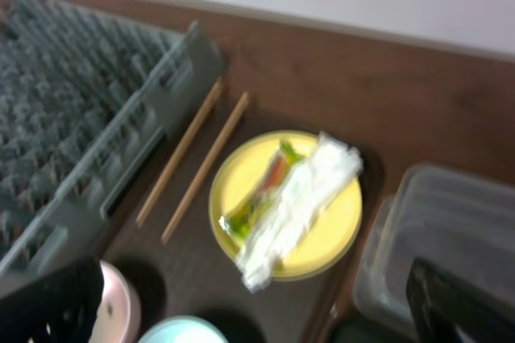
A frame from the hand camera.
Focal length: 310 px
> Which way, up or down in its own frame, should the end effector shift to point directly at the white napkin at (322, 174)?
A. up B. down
B
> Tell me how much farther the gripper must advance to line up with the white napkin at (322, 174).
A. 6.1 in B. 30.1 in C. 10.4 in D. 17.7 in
C
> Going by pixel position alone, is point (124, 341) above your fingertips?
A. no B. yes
A
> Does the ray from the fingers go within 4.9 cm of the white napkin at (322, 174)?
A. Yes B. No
B
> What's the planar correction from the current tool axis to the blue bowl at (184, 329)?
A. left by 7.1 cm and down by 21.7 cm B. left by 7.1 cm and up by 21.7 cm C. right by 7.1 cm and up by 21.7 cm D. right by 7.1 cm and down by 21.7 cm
A
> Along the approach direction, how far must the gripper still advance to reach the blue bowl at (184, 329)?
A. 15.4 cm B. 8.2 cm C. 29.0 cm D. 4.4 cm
A
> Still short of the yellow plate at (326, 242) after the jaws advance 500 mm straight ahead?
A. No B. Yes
A
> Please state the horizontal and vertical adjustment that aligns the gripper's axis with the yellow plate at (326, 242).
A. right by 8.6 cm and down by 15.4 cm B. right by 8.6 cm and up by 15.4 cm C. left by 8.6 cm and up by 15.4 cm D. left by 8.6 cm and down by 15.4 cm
A
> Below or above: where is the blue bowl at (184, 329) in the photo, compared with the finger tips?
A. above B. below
B
